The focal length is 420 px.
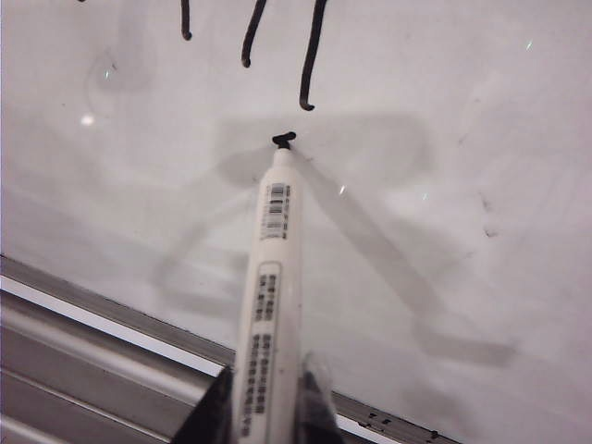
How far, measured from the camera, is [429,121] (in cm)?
15.0

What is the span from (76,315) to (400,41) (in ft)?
0.820

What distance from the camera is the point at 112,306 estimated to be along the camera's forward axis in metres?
0.264

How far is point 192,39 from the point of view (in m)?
0.152

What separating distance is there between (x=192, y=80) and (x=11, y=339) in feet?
0.729

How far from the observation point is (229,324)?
0.819ft

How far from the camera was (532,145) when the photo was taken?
0.481 ft

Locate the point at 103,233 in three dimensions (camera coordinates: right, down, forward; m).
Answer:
(-0.107, 0.007, 0.228)

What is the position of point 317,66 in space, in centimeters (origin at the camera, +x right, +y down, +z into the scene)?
(0.6, -5.4, 14.8)

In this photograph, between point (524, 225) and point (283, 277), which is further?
point (524, 225)

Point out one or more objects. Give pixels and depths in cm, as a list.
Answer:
- marker (269, 305): 10.8 cm
- whiteboard (443, 112): 14.7 cm

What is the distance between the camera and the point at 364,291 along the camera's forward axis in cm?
20.8

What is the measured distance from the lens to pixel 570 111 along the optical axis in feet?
0.450

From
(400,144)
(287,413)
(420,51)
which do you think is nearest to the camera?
(287,413)

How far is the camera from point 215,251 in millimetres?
216

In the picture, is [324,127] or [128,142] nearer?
[324,127]

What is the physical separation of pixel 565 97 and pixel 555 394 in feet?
0.532
